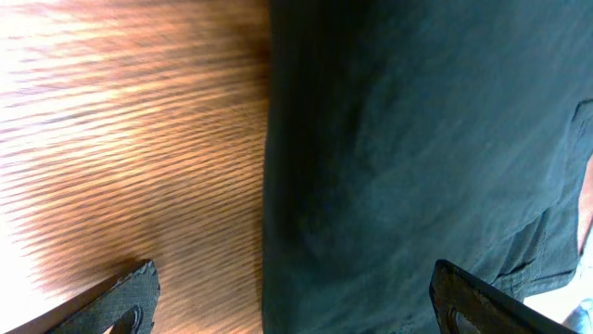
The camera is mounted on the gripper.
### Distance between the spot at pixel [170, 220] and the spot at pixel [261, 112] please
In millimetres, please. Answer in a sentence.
The spot at pixel [170, 220] and the spot at pixel [261, 112] sit about 46 mm from each other.

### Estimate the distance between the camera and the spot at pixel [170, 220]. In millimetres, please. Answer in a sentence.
Seen from the camera, the spot at pixel [170, 220] lies at a depth of 97 mm.

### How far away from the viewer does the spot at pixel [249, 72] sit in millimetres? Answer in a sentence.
Measured from the camera, the spot at pixel [249, 72] is 95 mm away.

